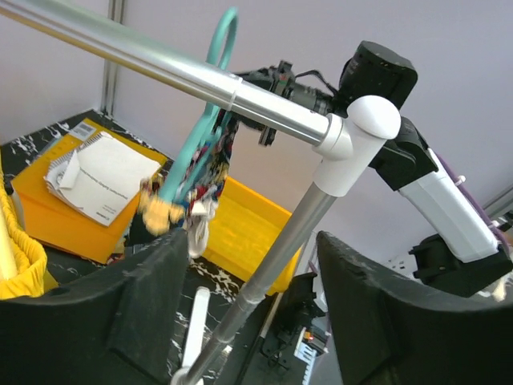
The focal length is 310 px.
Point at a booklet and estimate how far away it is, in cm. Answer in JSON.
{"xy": [99, 176], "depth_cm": 75.5}
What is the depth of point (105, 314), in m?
0.066
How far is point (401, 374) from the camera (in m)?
0.070
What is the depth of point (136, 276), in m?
0.086
